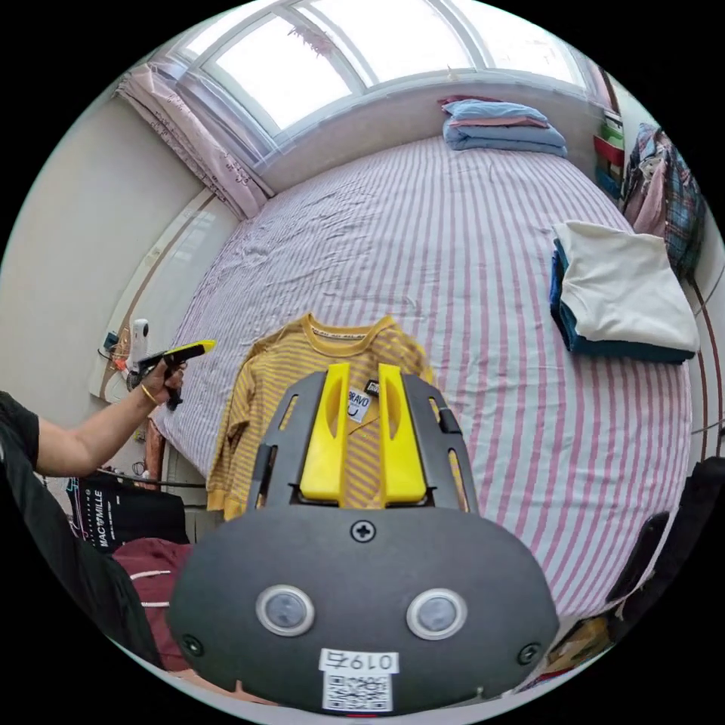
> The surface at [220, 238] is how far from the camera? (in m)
1.291 metres from the camera.
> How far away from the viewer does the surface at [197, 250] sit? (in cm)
About 115.2 centimetres from the camera.
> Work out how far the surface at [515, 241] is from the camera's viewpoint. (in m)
I'd estimate 0.363 metres.
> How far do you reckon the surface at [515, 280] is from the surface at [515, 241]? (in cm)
Looks like 12.8 centimetres.
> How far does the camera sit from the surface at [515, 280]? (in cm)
It's about 33.9 centimetres away.
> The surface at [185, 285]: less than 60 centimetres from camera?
No
